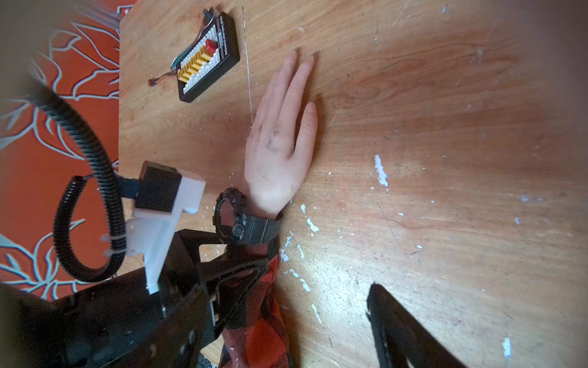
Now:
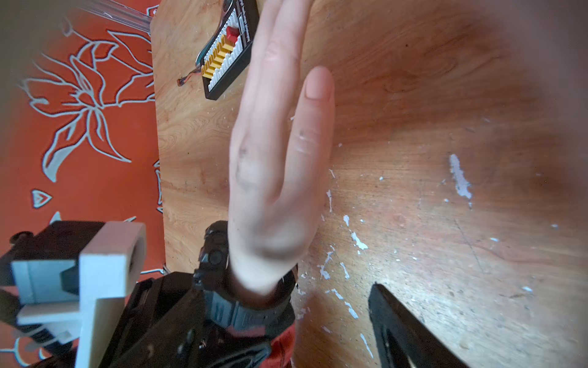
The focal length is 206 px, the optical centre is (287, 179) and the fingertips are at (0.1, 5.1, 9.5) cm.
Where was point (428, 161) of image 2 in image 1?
[361, 159]
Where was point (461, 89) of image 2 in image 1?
[381, 109]
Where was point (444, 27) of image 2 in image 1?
[371, 66]
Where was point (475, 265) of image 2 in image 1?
[390, 234]
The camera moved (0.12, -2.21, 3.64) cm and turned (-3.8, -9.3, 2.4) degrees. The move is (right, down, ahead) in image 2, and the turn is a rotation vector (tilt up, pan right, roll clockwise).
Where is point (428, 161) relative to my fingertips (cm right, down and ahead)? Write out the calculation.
Same point in image 1: (361, 159)
Lens distortion: small
Without the rotation = (361, 159) rotated by (3.8, 9.3, -2.4) degrees = (401, 139)
Disparity in x = 401 - 428 = -27 px
Pixels from centre = 401 - 287 = 114 px
Depth = (focal length * move right - pixels from centre * move ahead) / disparity = (206 * 0.12 - 114 * 3.64) / (-27) = (24.72 - 414.96) / (-27) = -390.24 / (-27) = 14.5 cm
Right of the camera = (x - centre x) * depth / focal length = (428 - 287) * 14.5 / 206 = 9.9 cm
Down from the camera = (y - centre y) * depth / focal length = (161 - 179) * 14.5 / 206 = -1.3 cm
From the fingertips = (right, down, depth) - fingertips = (9.9, -1.3, 14.5) - (0.1, 5.1, 9.5) = (9.8, -6.4, 5.0) cm
Would the fingertips close on that exact spot? no
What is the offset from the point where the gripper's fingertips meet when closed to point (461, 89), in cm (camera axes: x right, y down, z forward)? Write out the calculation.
Same point in image 1: (381, 109)
Lens distortion: small
Without the rotation = (381, 109) rotated by (3.8, 9.3, -2.4) degrees = (425, 81)
Disparity in x = 425 - 461 = -36 px
Pixels from centre = 425 - 287 = 138 px
Depth = (focal length * move right - pixels from centre * move ahead) / disparity = (206 * 0.12 - 138 * 3.64) / (-36) = (24.72 - 502.32) / (-36) = -477.6 / (-36) = 13.3 cm
Right of the camera ≈ 11.3 cm
Down from the camera ≈ -5.4 cm
From the fingertips = (right, down, depth) - fingertips = (11.3, -5.4, 13.3) - (0.1, 5.1, 9.5) = (11.2, -10.5, 3.8) cm
Would the fingertips close on that exact spot? no
